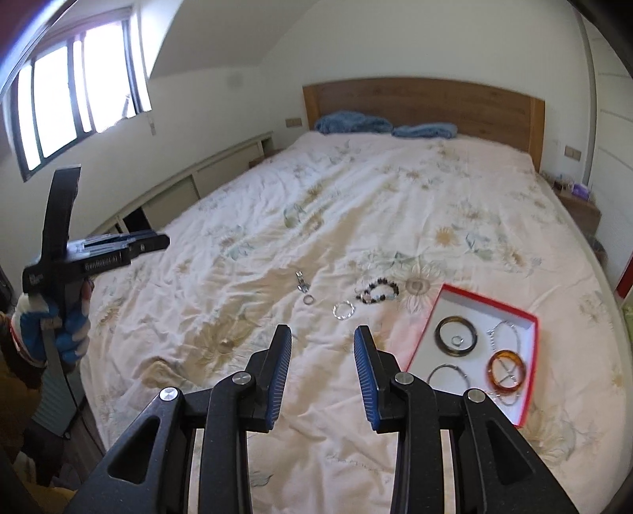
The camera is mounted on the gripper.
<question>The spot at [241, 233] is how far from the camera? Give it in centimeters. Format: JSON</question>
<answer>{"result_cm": 72.8}</answer>
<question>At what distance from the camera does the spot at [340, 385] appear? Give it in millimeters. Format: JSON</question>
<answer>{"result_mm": 339}</answer>
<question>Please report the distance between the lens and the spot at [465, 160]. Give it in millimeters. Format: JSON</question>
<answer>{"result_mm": 1008}</answer>
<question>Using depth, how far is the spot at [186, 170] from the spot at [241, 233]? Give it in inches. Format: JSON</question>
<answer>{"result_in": 46.1}</answer>
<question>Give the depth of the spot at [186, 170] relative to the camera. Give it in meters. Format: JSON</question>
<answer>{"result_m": 1.439}</answer>
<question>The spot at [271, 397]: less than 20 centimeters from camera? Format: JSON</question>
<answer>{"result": true}</answer>
